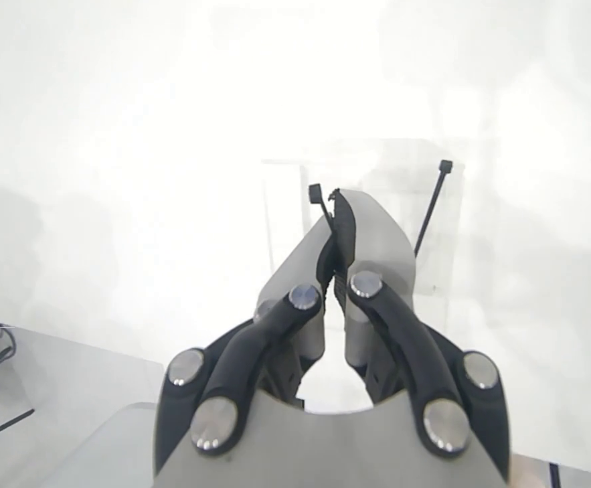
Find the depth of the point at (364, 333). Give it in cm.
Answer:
Roughly 8.8cm.
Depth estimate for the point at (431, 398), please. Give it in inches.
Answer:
2.4in or so.
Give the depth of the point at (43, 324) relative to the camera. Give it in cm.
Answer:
Close to 39.0cm.
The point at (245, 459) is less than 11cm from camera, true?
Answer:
Yes
